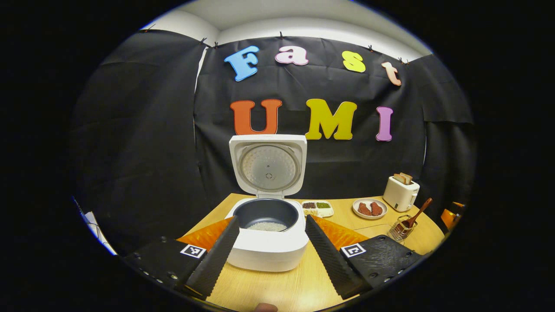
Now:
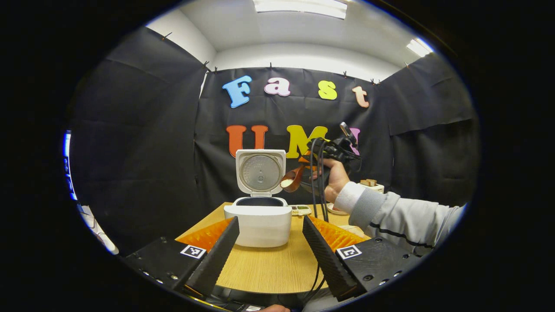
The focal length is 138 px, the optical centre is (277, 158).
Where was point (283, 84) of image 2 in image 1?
[298, 53]
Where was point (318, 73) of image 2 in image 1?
[340, 44]
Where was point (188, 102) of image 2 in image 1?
[184, 80]
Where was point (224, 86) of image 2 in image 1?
[227, 59]
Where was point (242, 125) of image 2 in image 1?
[250, 99]
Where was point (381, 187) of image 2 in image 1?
[417, 187]
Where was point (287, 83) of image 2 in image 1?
[304, 52]
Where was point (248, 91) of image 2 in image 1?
[255, 61]
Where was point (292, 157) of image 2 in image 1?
[314, 138]
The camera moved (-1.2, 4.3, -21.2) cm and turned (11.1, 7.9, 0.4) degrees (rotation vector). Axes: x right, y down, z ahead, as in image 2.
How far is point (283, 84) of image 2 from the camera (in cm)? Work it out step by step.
Same point in image 1: (298, 53)
Lens distortion: too large to triangulate
Estimated depth ~ 106.7 cm
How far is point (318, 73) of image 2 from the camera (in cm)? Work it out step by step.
Same point in image 1: (340, 44)
Lens distortion: too large to triangulate
Estimated depth ~ 107.0 cm
